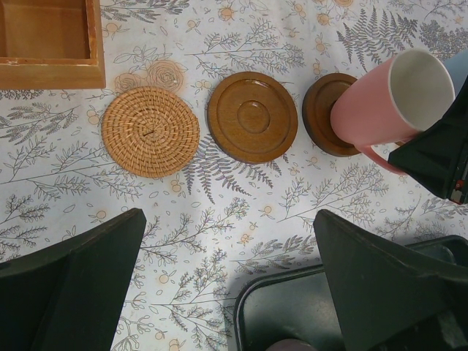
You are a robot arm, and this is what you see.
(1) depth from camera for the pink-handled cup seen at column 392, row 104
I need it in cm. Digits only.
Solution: 24.9
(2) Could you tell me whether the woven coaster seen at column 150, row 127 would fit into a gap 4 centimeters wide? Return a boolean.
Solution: false
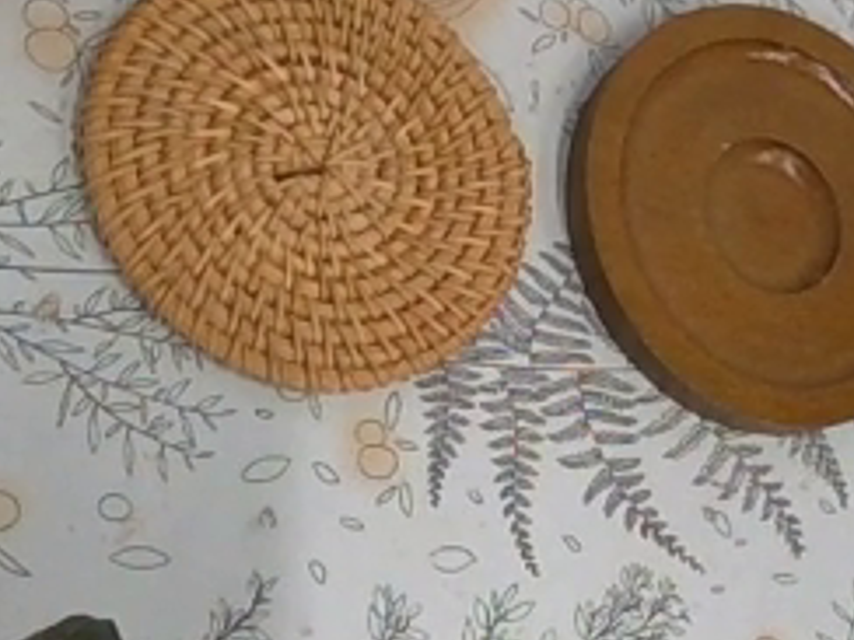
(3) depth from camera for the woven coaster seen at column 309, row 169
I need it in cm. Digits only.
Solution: 29.4
